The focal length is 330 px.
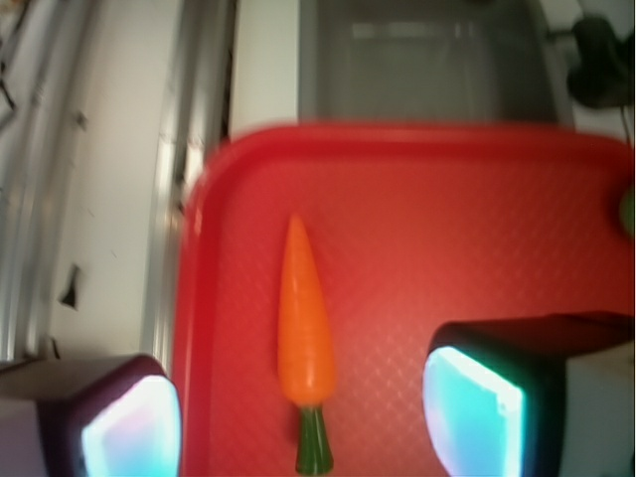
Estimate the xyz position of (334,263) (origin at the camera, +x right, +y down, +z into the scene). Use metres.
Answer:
(0.018, 0.011, 0.181)

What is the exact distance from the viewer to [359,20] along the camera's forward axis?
0.21 m

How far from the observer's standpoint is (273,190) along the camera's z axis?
0.615 feet

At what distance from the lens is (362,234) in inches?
7.18

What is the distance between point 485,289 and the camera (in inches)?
6.89

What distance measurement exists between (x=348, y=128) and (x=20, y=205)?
212 mm

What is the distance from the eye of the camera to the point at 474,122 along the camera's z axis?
0.637 ft

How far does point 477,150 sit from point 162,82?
19.8 cm

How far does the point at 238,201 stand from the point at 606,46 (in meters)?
0.25

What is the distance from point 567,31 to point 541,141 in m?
0.10

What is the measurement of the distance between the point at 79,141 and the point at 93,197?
41 millimetres

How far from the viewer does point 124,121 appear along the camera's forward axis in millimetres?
204

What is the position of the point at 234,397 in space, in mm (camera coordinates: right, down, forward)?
(-36, 82, 172)

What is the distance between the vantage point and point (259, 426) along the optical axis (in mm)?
170

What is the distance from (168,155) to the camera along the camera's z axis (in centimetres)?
19.6

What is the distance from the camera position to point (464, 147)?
18.0 centimetres

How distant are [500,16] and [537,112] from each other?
0.246 ft

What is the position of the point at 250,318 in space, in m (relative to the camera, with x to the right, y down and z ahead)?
(-0.028, 0.041, 0.178)
